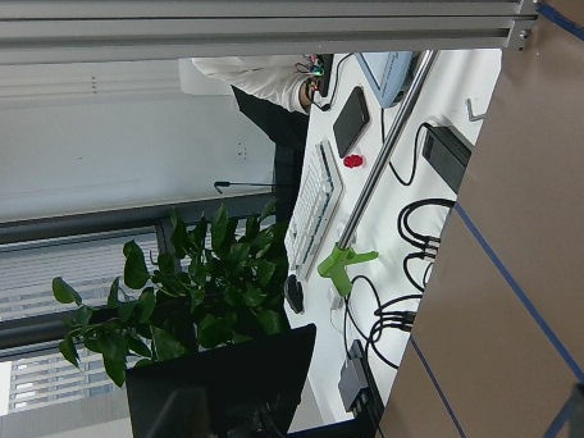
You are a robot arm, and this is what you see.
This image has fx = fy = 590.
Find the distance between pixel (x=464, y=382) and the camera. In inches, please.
27.2 inches.

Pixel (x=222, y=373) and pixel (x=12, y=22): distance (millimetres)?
740 millimetres.

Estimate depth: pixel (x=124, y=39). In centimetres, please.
40.4 centimetres.

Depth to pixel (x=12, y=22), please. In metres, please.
0.384 metres.

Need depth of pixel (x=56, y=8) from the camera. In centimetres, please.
38.2 centimetres.

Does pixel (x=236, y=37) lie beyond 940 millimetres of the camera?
No.

